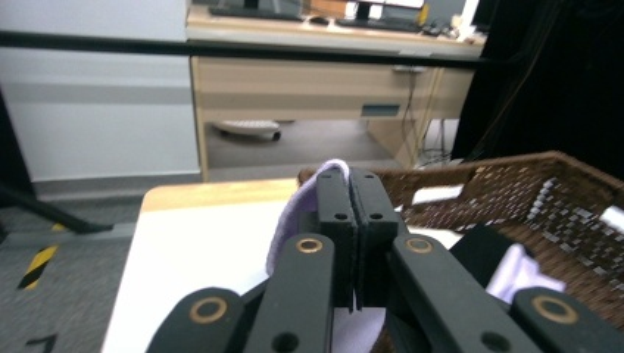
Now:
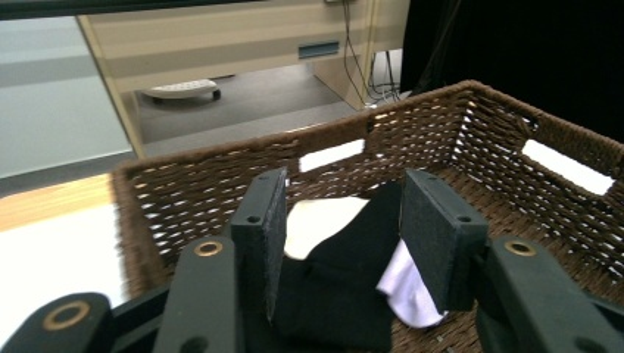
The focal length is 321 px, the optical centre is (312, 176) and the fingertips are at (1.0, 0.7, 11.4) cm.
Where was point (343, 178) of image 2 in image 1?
[441, 215]
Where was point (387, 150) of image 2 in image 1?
[479, 199]
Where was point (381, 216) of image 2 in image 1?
[476, 250]
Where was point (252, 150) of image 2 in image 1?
[386, 178]
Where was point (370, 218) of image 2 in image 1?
[464, 250]
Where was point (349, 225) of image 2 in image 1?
[452, 251]
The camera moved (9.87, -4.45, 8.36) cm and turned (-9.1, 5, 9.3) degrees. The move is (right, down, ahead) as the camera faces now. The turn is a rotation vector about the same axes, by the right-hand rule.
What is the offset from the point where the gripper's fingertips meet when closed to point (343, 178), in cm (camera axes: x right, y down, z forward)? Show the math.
In image 1: (441, 215)
Lens distortion: small
With the camera's turn undone = (441, 215) rotated by (9.1, -5, -9.3) degrees = (410, 145)
Shift in x = 410 - 343 = 67 px
Pixels from centre = 410 - 312 = 98 px
Depth = (focal length * move right - pixels from centre * move ahead) / shift = (321 * 9.87 - 98 * 8.36) / 67 = (3168.27 - 819.28) / 67 = 2348.99 / 67 = 35.1 cm
Right of the camera = (x - centre x) * depth / focal length = (343 - 312) * 35.1 / 321 = 3.4 cm
Down from the camera = (y - centre y) * depth / focal length = (178 - 176) * 35.1 / 321 = 0.2 cm
Offset = (right, down, depth) - fingertips = (3.4, 0.2, 35.1) - (1.0, 0.7, 11.4) = (2.4, -0.5, 23.7) cm
Would closing now pinch that exact spot? no
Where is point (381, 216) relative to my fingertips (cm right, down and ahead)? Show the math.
In image 1: (476, 250)
Lens distortion: small
With the camera's turn undone = (476, 250) rotated by (9.1, -5, -9.3) degrees = (445, 173)
Shift in x = 445 - 381 = 64 px
Pixels from centre = 445 - 312 = 133 px
Depth = (focal length * move right - pixels from centre * move ahead) / shift = (321 * 9.87 - 133 * 8.36) / 64 = (3168.27 - 1111.88) / 64 = 2056.39 / 64 = 32.1 cm
Right of the camera = (x - centre x) * depth / focal length = (381 - 312) * 32.1 / 321 = 6.9 cm
Down from the camera = (y - centre y) * depth / focal length = (216 - 176) * 32.1 / 321 = 4.0 cm
Offset = (right, down, depth) - fingertips = (6.9, 4.0, 32.1) - (1.0, 0.7, 11.4) = (5.9, 3.3, 20.7) cm
Would closing now pinch that exact spot? no
